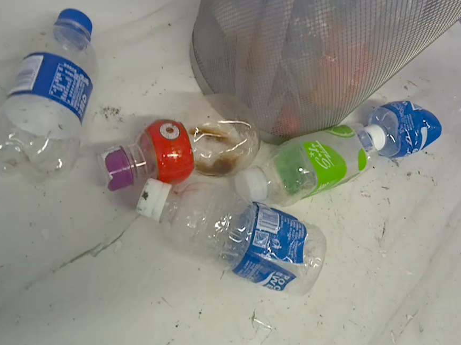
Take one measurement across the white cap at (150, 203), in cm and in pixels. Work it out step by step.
Physical span ≈ 2.9 cm
Edge pixels: (146, 216), (159, 181)
Apparent span = √((159 - 146)² + (216 - 181)²) = 37 px
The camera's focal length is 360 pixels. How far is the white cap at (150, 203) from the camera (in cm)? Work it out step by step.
Distance = focal length · physical span / apparent span = 360 · 2.9 / 37 = 28.2 cm
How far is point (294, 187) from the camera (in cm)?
34.5
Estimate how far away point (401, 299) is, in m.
0.397
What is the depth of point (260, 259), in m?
0.294
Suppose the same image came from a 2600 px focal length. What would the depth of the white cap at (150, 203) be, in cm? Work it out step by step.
Distance = focal length · physical span / apparent span = 2600 · 2.9 / 37 = 203.8 cm
